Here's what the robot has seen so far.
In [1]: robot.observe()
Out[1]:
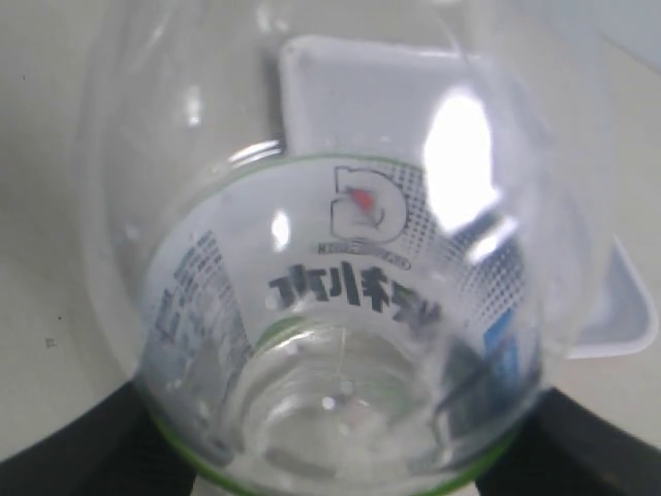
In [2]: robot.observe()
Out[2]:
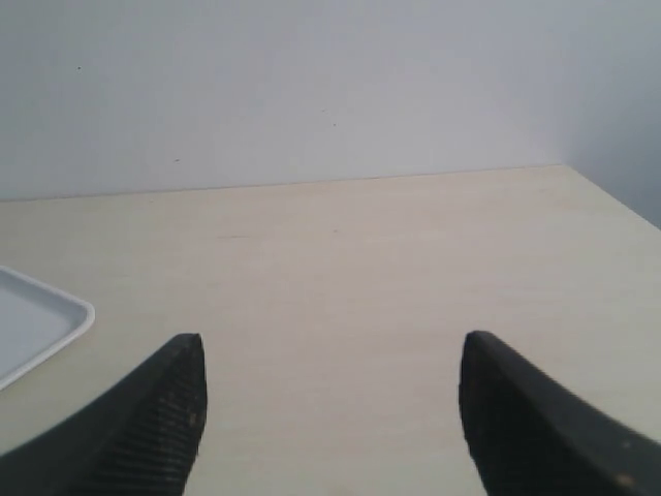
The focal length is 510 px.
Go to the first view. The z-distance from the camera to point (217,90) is 12 inches.
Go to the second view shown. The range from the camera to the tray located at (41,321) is 17 inches.
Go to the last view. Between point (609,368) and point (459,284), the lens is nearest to point (609,368).
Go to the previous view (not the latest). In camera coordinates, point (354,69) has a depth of 13 inches.
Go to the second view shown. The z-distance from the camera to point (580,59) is 25 inches.
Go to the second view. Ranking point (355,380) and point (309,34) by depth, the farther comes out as point (309,34).
